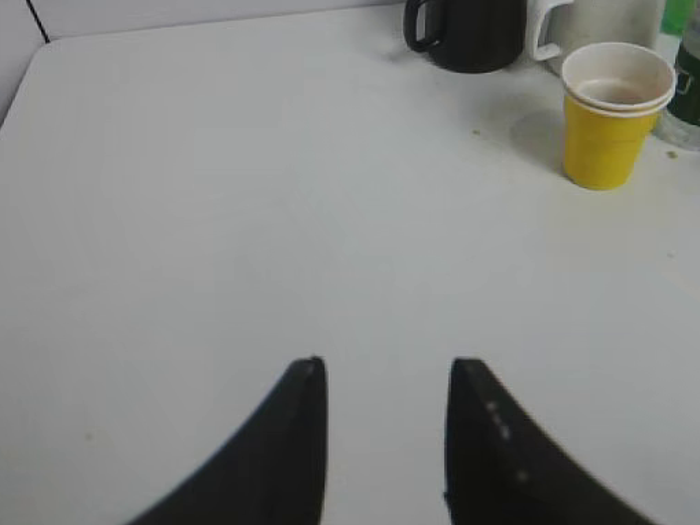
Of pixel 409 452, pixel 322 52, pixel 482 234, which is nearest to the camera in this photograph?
pixel 409 452

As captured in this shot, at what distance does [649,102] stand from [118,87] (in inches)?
17.41

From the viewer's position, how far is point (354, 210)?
0.48 metres

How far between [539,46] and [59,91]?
16.75 inches

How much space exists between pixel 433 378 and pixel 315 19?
0.42m

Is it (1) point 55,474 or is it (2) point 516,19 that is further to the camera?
(2) point 516,19

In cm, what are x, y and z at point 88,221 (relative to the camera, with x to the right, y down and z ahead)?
(-18.9, -3.0, 49.8)

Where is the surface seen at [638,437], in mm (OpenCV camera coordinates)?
(152, 92, 359)

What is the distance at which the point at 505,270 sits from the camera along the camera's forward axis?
43.9 cm

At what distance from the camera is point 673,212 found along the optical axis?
1.513 feet

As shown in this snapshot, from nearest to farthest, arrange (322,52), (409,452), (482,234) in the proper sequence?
1. (409,452)
2. (482,234)
3. (322,52)

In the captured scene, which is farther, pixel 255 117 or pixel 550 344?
pixel 255 117

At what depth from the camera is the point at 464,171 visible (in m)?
0.50

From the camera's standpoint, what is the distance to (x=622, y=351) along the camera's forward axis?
15.48 inches

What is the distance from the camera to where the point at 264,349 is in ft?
1.36

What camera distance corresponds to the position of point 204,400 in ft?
1.30

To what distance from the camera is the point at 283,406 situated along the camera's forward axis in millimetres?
98

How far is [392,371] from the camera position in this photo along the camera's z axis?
15.61 inches

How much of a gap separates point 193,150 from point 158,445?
25.1cm

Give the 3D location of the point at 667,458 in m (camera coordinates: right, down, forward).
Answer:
(0.163, 0.100, 0.351)

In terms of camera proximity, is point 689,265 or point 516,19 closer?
point 689,265

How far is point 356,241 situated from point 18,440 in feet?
0.76

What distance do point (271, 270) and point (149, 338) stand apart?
0.287ft
